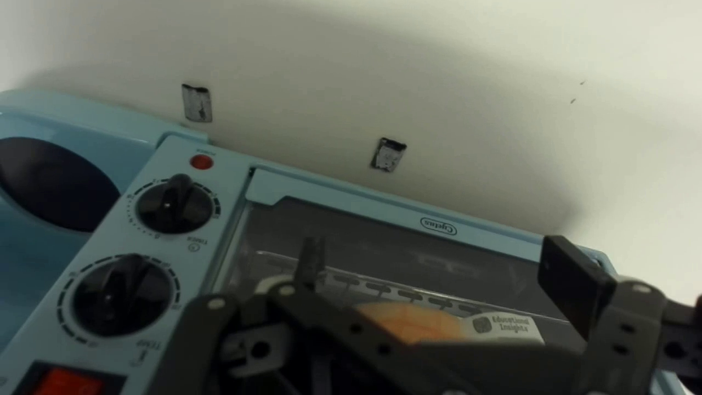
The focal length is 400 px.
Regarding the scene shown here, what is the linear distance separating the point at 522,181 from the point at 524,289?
0.085 m

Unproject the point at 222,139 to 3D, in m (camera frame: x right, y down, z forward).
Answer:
(-0.093, -0.043, 0.290)

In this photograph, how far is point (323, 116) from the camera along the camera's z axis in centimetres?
27.3

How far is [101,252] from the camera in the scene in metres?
0.186

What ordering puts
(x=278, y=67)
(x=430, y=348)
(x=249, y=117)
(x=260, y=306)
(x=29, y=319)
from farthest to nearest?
(x=249, y=117) > (x=278, y=67) > (x=29, y=319) > (x=260, y=306) > (x=430, y=348)

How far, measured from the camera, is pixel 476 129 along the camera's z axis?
0.273 m

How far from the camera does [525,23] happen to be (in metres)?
0.224

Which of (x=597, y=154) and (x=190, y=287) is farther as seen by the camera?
(x=597, y=154)

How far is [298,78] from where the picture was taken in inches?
10.02

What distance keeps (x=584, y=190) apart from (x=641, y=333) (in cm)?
24.3

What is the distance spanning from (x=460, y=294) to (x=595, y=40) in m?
0.165

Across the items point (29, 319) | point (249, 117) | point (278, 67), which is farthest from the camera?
point (249, 117)

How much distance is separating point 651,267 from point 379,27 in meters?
0.320

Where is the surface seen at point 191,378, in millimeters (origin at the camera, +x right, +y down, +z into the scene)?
(-33, 37, 83)

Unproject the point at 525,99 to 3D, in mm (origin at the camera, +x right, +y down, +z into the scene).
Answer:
(110, -63, 256)

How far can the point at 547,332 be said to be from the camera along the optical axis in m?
0.239

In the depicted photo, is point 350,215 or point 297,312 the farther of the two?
point 350,215

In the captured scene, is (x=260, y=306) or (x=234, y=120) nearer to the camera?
(x=260, y=306)

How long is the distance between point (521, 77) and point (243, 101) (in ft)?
0.583

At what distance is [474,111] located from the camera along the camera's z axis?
0.263m

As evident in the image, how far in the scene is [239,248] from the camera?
0.719 ft

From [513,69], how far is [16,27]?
0.300 meters

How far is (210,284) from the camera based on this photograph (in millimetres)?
197
